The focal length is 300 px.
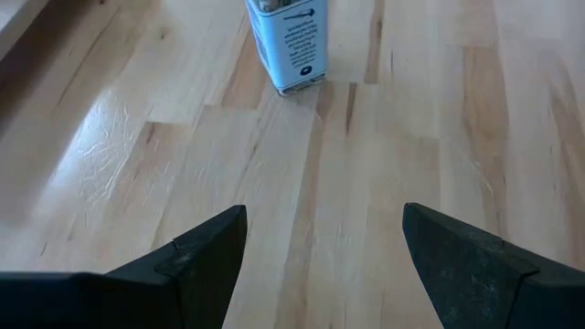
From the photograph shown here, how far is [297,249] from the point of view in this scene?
7.03 inches

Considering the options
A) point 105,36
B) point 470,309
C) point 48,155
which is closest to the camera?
point 470,309

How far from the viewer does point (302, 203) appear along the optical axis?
7.52 inches

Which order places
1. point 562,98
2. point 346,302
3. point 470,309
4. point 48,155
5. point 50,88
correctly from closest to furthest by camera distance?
point 470,309, point 346,302, point 562,98, point 48,155, point 50,88

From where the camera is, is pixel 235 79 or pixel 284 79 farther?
pixel 235 79

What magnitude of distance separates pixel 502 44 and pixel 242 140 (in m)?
0.22

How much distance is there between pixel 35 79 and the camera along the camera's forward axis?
266 millimetres

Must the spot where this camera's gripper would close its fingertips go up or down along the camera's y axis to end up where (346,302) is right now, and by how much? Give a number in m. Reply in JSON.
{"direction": "down", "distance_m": 0.056}

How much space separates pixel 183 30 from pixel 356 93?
0.574 feet

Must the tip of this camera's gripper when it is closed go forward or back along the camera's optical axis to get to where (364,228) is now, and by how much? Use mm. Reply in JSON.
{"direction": "forward", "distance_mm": 71}

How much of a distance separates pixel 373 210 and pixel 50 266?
0.687ft

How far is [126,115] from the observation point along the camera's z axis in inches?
9.34

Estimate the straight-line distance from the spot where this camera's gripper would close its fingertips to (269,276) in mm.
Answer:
82

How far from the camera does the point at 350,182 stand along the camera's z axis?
0.19m

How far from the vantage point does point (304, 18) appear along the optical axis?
0.17 m

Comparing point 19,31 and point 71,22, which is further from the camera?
point 71,22

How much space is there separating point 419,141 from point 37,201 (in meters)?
0.27

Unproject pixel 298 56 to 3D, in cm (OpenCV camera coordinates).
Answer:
(0.3, -7.5, 19.8)

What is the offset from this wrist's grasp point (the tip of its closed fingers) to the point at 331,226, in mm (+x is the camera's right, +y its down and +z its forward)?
(13, 17, 73)

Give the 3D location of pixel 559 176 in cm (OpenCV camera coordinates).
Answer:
(16.5, 0.6, 18.2)

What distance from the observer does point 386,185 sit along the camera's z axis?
19.1 centimetres

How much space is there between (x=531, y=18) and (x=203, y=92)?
0.27m

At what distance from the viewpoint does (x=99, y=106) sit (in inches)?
9.61

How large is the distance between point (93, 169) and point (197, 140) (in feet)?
0.26

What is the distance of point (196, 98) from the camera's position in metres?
0.24

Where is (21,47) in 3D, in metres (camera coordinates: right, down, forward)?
(-0.267, -0.118, 0.287)

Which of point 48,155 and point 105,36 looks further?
point 105,36
